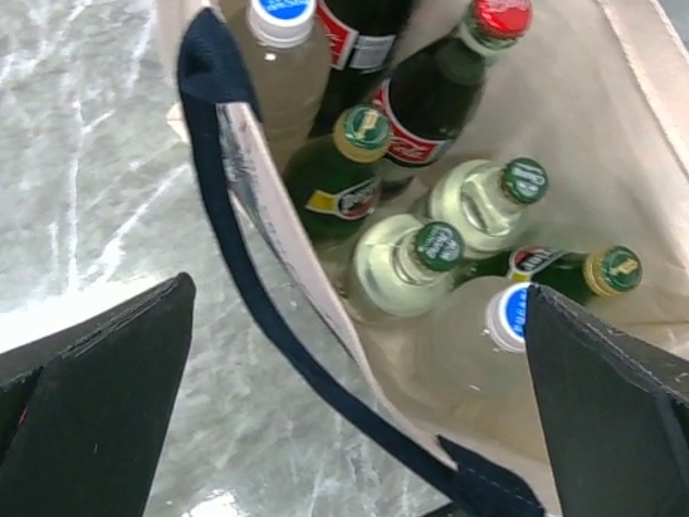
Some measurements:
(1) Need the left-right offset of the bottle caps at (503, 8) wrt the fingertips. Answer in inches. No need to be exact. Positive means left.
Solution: -2
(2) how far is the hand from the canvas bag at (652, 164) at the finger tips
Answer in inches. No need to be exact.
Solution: 9
